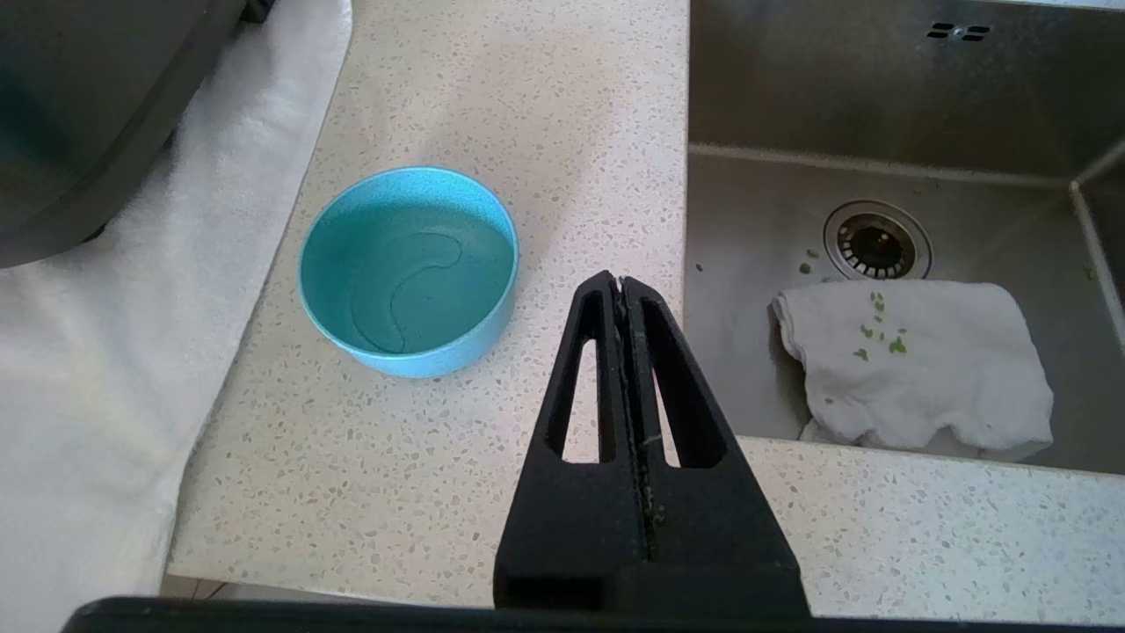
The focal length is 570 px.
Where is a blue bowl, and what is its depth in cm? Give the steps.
Position in the image: (410, 268)
Edge pixels: (392, 375), (422, 167)
Size in pixels = √((422 − 392)² + (375 − 167)²) = 210 px
True size ≈ 11.4 cm
Depth = focal length × true size ÷ size in pixels = 570 × 11.4 ÷ 210 = 30.9 cm
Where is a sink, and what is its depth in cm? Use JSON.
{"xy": [878, 106], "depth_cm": 60.7}
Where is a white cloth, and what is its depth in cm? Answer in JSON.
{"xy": [106, 352], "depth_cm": 32.1}
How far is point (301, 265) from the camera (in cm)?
29.2
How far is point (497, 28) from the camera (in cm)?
44.3
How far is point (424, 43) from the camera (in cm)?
43.4
